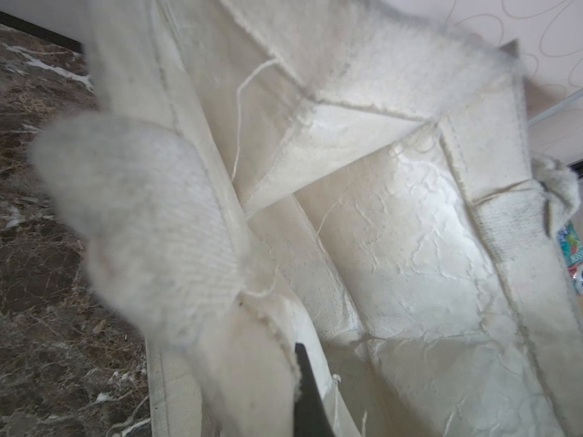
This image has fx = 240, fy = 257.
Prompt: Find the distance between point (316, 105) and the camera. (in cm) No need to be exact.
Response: 7 cm

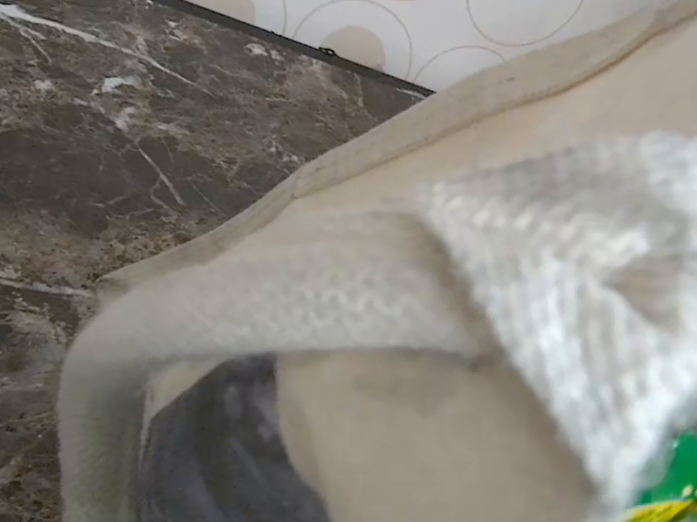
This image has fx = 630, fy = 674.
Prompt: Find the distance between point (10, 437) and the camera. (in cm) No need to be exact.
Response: 29 cm

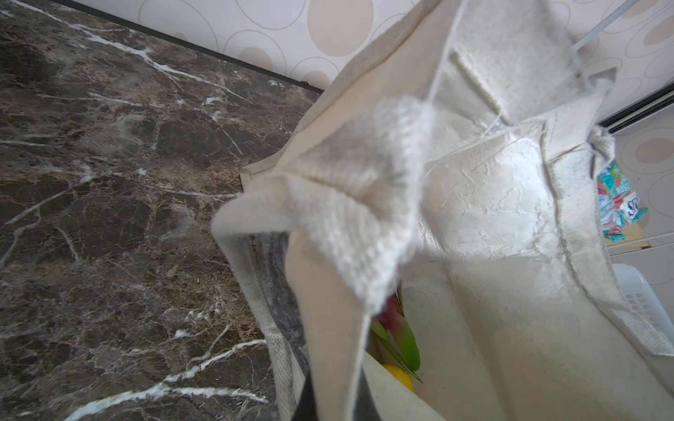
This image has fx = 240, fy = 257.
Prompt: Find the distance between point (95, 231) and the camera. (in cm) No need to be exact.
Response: 22 cm

